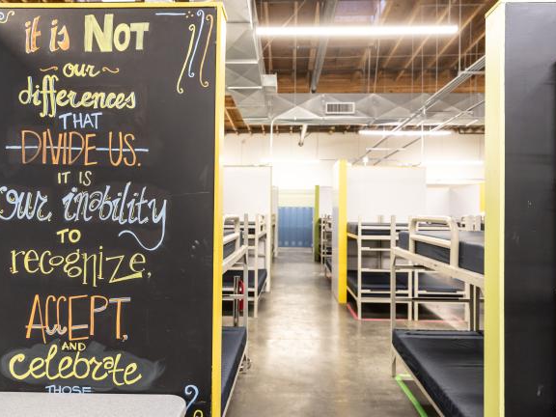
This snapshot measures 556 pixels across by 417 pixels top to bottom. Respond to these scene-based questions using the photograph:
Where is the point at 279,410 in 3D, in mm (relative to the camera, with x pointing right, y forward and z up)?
(11, 2748, -1583)

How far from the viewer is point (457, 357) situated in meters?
2.53

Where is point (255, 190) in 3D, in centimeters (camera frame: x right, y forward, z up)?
(-44, 683, 35)

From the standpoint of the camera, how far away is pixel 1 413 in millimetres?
1389

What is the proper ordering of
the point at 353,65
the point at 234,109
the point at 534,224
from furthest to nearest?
1. the point at 234,109
2. the point at 353,65
3. the point at 534,224

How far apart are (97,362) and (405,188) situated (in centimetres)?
575

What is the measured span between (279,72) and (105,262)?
867 cm

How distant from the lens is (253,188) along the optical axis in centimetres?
683

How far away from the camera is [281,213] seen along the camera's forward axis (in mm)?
13852

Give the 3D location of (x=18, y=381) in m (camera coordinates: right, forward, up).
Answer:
(-1.20, 1.62, -0.80)

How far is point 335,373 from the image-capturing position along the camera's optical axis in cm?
339

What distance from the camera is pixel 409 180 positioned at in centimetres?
632

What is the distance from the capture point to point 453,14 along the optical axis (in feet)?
21.0

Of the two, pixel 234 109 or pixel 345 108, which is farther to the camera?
pixel 234 109

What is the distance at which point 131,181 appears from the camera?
1.63 meters

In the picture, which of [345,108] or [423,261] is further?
[345,108]

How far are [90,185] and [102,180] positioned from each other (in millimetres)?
61

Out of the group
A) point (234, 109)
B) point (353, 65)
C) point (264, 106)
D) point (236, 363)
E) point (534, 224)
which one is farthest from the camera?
point (234, 109)

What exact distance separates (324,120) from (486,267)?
21.4 ft

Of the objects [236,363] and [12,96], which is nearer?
[12,96]

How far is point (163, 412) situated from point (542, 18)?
7.60 ft

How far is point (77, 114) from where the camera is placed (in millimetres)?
1642

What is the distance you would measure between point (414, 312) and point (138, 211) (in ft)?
15.3
